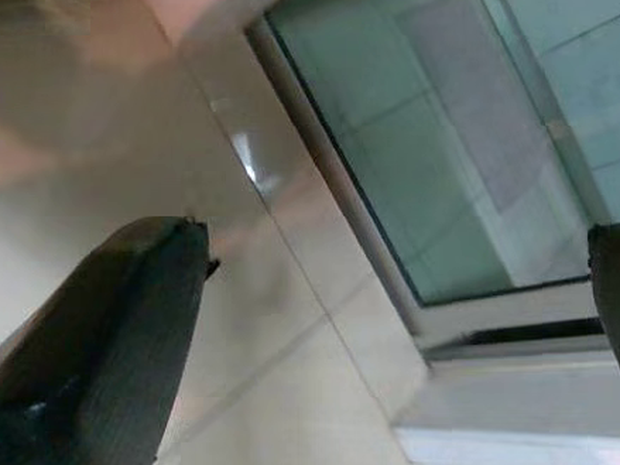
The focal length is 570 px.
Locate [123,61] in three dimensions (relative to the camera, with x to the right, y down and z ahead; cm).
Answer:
(-27.2, -25.1, 84.4)

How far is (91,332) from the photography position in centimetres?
6.8

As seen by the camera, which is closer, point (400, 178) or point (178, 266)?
point (178, 266)

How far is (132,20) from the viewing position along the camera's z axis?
0.858 m

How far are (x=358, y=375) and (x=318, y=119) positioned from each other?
0.430m

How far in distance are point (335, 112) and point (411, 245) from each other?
0.269 meters

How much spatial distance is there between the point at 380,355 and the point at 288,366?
0.559 feet

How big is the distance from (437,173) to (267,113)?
0.962ft

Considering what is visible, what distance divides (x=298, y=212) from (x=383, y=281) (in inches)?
7.50

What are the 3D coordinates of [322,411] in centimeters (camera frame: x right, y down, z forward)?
(2.0, 27.4, 90.5)

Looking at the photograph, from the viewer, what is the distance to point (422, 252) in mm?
989

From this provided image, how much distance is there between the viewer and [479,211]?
88.7 centimetres

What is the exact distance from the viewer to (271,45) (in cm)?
93.7

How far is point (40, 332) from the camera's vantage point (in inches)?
2.75

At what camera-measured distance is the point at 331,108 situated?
100.1cm

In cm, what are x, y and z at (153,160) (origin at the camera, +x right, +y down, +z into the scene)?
(-22.5, -10.5, 84.1)

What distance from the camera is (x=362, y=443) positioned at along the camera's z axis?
36.44 inches

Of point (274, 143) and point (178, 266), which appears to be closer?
point (178, 266)

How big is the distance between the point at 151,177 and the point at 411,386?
54.6 cm

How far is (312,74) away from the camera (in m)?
1.004
